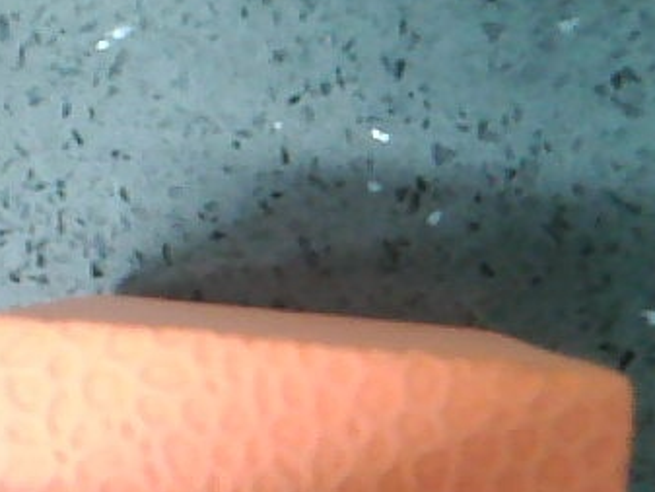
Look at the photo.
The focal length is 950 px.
I'd like the distance from the camera to the spot at x=30, y=26. -> Looking through the camera, the spot at x=30, y=26 is about 14.6 cm away.
distance camera the spot at x=179, y=142 -> The spot at x=179, y=142 has a depth from the camera of 14.6 cm.
Which object lies further away from the lens, the spot at x=311, y=137 or the spot at x=383, y=452? -> Looking at the spot at x=311, y=137 and the spot at x=383, y=452, the one further back is the spot at x=311, y=137.
